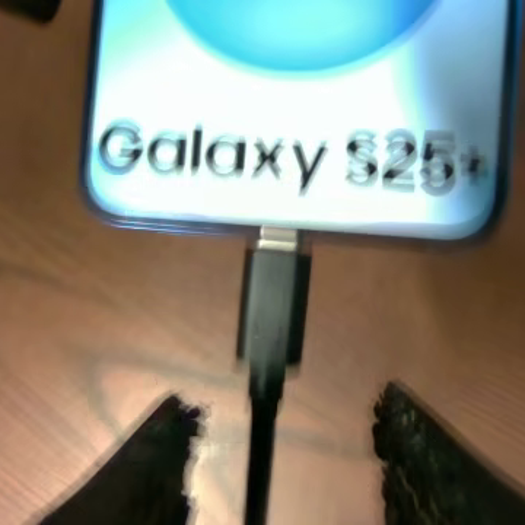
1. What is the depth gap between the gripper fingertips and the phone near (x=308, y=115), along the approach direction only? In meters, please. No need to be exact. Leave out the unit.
0.01
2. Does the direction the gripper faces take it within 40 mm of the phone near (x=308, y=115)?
nope
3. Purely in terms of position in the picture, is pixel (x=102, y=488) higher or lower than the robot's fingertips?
lower
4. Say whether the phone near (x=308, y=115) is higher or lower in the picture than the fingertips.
higher
